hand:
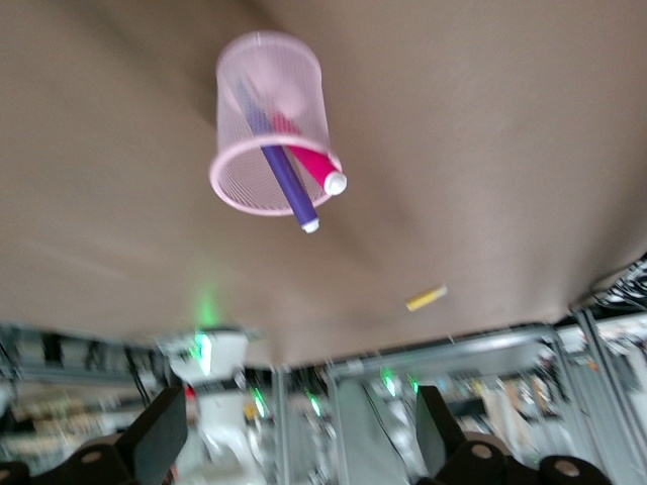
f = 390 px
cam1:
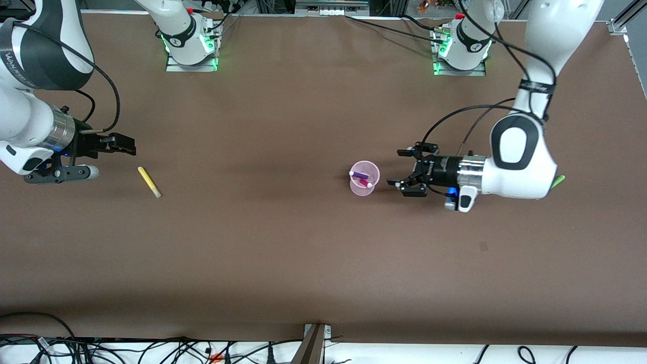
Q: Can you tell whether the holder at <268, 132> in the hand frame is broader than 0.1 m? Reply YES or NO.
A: NO
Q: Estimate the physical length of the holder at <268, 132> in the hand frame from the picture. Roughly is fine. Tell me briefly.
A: Lengthwise, the holder at <268, 132> in the hand frame comes in at around 0.13 m.
